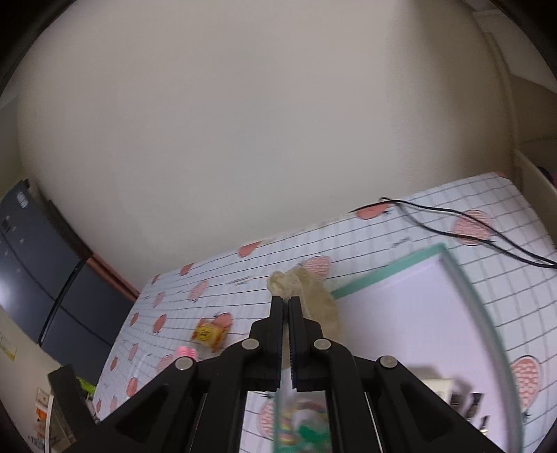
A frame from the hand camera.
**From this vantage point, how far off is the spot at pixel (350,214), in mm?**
Depth: 372 mm.

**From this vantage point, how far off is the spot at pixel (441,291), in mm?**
Depth: 184 mm.

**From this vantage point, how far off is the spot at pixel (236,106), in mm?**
Depth: 334 mm.

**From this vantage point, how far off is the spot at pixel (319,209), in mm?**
Depth: 443 mm.

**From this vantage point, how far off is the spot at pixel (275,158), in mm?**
Depth: 394 mm.

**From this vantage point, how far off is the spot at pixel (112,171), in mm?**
Depth: 554 mm.

